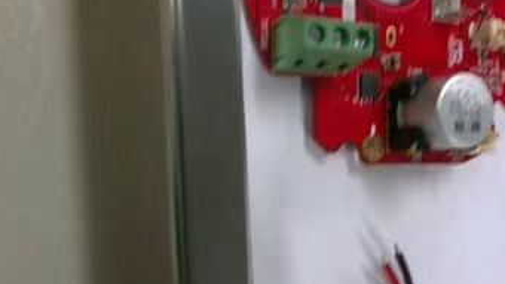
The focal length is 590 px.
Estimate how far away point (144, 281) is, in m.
0.107
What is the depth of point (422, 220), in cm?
15.1
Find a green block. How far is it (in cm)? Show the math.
Pixel: (294, 43)
Edge pixels: (274, 42), (373, 51)
Size in the image = sqrt((373 - 274)**2 + (51 - 42)**2) = 99 px
Physical size ~ 2.0 cm
Distance from the camera = focal length * physical size / size in the image = 590 * 2.0 / 99 = 11.9 cm
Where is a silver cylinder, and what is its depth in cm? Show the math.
Pixel: (458, 112)
Edge pixels: (400, 112), (492, 112)
Size in the image = 492 - 400 = 92 px
Physical size ~ 2.0 cm
Distance from the camera = focal length * physical size / size in the image = 590 * 2.0 / 92 = 12.8 cm
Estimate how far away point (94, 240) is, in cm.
10.1
